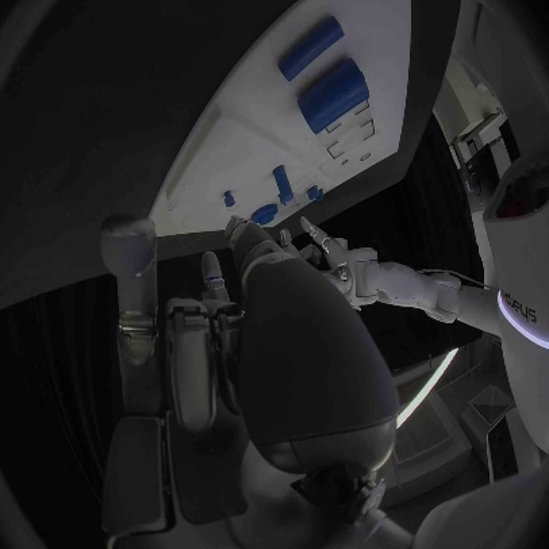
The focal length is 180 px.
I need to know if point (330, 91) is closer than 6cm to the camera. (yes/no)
No.
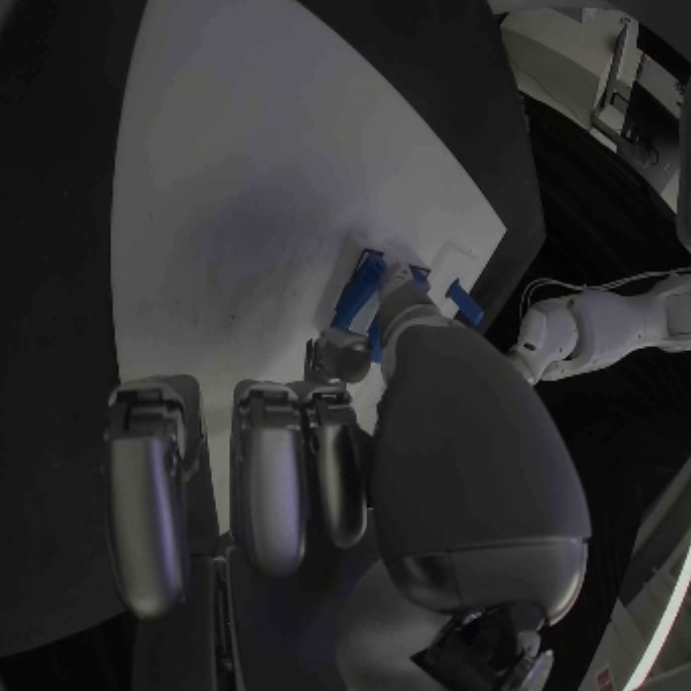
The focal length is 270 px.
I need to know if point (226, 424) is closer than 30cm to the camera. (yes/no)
Yes.
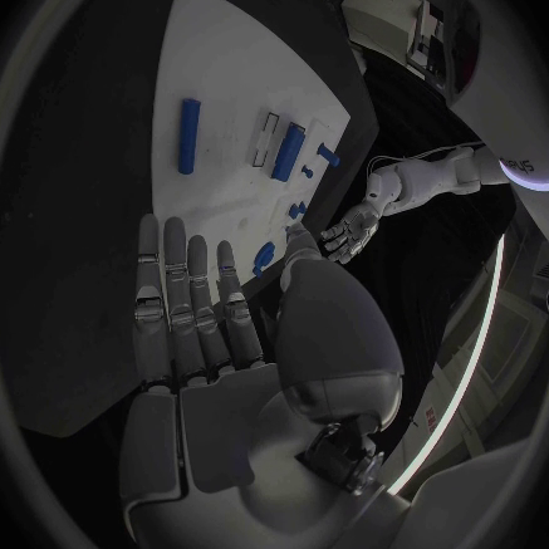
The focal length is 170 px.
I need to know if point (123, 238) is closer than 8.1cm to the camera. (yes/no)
No.
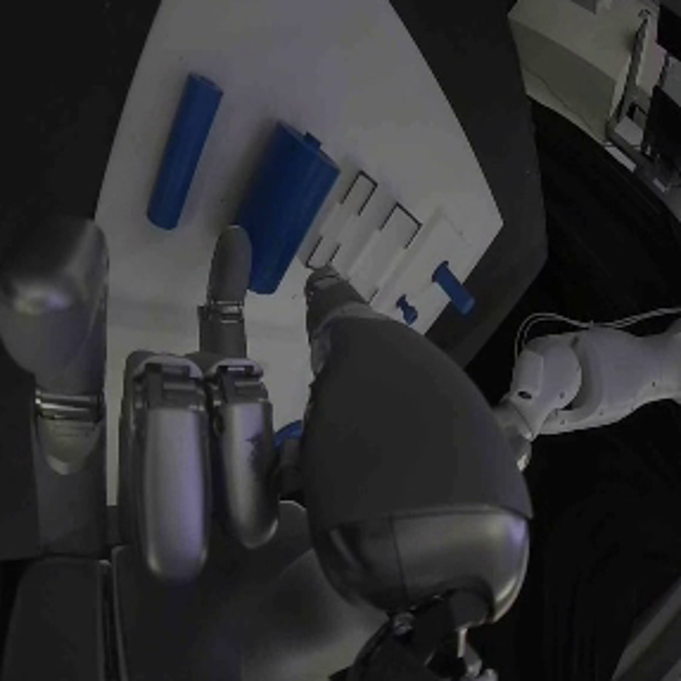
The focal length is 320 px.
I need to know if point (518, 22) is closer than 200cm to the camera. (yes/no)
Yes.
